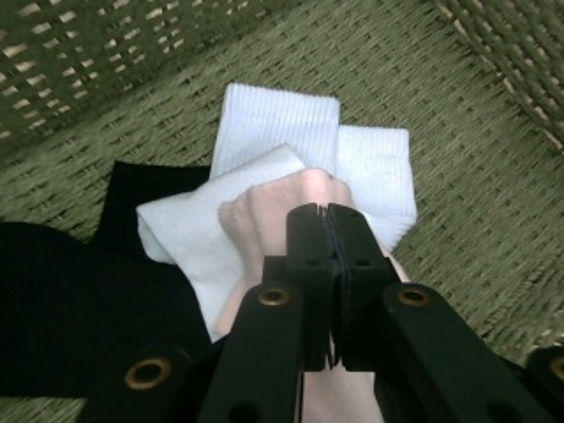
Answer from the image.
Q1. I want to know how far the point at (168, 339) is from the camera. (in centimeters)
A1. 19.1 cm from the camera.

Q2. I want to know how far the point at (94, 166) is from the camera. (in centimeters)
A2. 21.9 cm from the camera.

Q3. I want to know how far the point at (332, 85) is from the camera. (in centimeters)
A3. 25.8 cm from the camera.

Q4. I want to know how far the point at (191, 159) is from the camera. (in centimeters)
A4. 22.9 cm from the camera.

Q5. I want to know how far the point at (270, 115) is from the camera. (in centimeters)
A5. 23.2 cm from the camera.

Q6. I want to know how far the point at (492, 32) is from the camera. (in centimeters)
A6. 26.4 cm from the camera.

